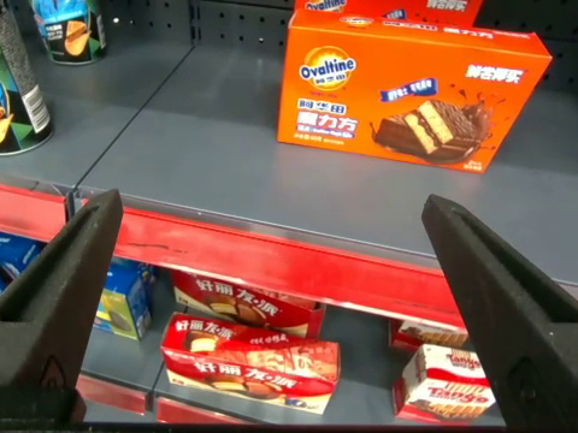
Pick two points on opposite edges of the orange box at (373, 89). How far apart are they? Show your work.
Real span ≈ 17.5 cm
Opposite edges: (284, 80), (523, 105)
Span in the image = sqrt((523 - 284)^2 + (105 - 80)^2) = 240 px
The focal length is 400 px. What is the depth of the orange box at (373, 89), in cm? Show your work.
Distance from the camera = focal length * real span / span in the image = 400 * 17.5 / 240 = 29.2 cm
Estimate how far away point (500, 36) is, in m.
0.274
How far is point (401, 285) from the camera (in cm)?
26.5
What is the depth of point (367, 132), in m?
0.324
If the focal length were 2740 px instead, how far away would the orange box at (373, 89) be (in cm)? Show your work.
Distance from the camera = focal length * real span / span in the image = 2740 * 17.5 / 240 = 199.8 cm
